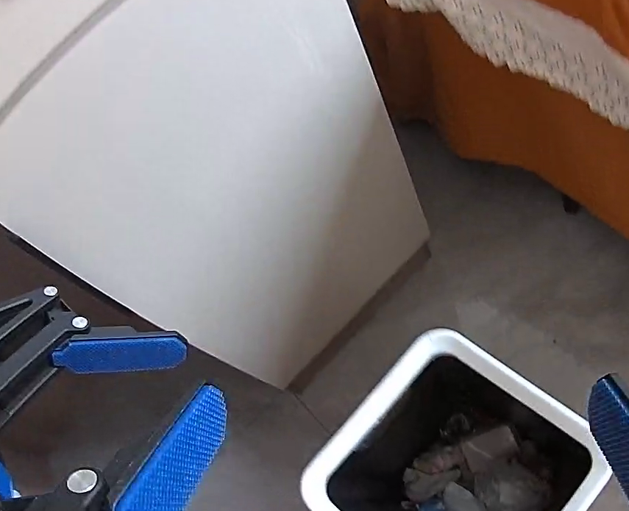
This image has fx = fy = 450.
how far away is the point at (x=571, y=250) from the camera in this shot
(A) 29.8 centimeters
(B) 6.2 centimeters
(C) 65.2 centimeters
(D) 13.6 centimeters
C
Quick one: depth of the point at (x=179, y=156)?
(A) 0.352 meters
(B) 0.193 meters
A
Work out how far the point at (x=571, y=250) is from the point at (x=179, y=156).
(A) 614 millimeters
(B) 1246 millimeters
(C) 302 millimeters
A
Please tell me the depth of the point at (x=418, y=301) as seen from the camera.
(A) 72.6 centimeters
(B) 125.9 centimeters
A
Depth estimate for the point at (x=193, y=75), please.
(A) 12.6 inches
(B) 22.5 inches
A
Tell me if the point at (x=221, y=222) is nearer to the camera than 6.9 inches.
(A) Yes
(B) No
B
